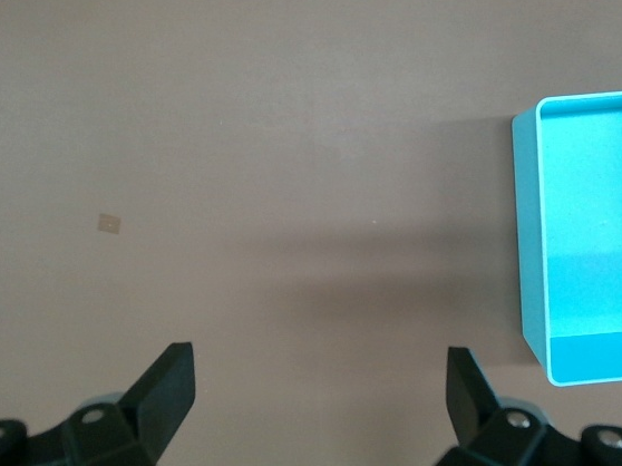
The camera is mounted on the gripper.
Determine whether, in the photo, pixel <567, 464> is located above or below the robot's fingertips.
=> below
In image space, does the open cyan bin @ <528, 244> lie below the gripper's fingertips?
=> no
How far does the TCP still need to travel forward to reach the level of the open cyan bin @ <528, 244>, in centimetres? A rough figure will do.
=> about 35 cm
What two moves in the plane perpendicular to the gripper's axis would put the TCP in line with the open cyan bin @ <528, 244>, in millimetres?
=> 228 mm right / 36 mm down
